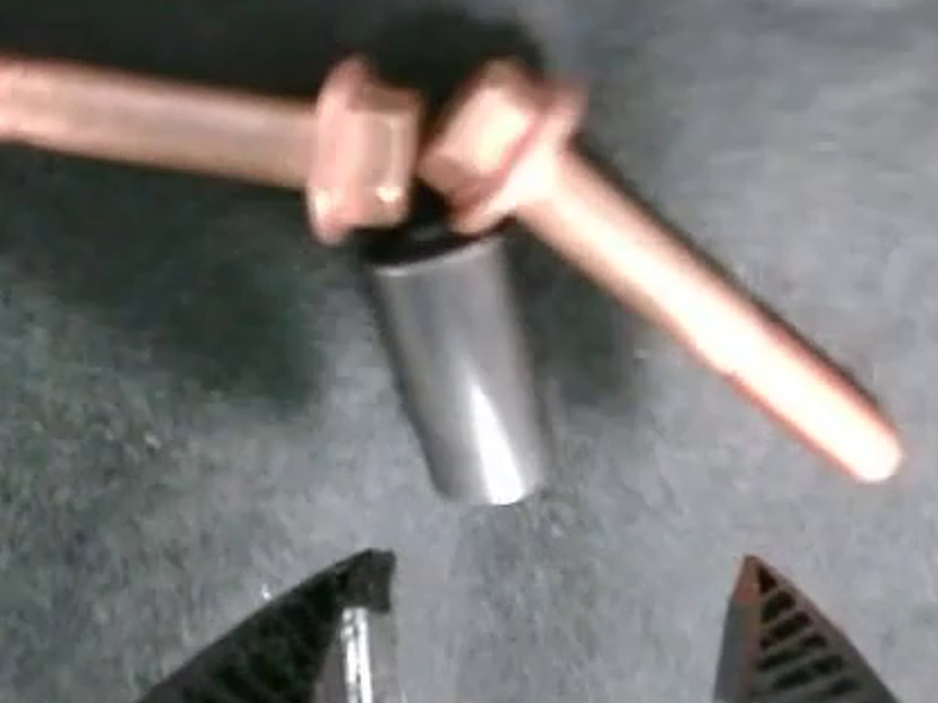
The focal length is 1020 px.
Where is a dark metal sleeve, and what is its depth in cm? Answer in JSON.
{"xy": [465, 361], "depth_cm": 13.1}
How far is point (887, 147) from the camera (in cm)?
13.2
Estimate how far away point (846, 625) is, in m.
0.171
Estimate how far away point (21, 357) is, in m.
0.150
